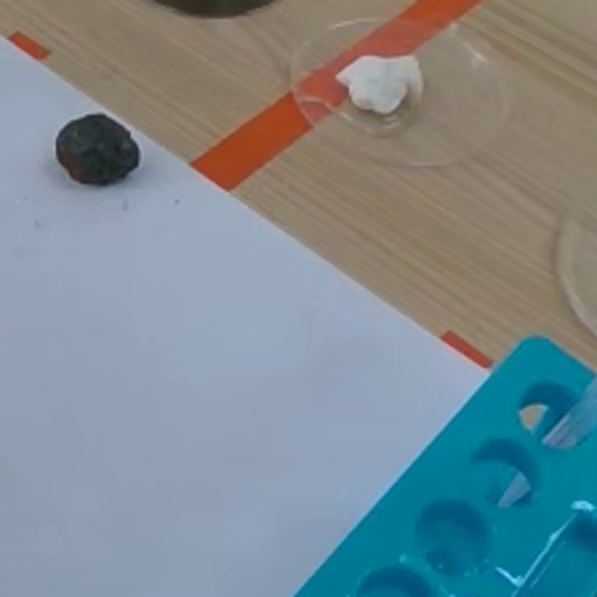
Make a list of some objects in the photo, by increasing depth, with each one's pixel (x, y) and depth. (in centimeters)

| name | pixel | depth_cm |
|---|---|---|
| white chunk | [379, 86] | 41.2 |
| petri dish | [462, 105] | 42.7 |

